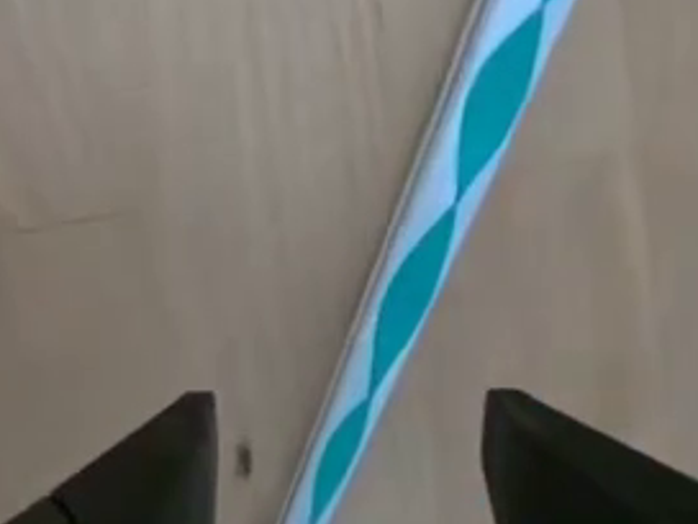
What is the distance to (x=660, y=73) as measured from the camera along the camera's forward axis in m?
0.163

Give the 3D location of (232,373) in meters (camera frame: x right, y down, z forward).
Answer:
(-0.021, 0.019, 0.143)

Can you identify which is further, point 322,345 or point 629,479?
point 322,345

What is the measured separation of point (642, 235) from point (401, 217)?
0.161 ft

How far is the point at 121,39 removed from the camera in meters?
0.135

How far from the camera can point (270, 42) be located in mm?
142

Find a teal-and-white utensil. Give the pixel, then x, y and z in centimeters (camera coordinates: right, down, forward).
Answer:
(432, 255), at (1.4, -0.1, 14.6)

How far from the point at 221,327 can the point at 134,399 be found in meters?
0.019

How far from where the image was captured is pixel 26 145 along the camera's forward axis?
13.1cm

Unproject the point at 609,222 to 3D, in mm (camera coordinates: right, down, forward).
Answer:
(48, -7, 161)

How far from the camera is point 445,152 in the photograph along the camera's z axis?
145mm

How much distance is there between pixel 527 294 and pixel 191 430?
8.6 centimetres

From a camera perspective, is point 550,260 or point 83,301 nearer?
point 83,301

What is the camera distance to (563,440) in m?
0.090

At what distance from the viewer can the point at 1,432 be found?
0.133 metres

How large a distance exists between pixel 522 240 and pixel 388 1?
49 millimetres

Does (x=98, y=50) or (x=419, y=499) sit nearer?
(x=98, y=50)

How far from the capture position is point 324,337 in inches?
5.80
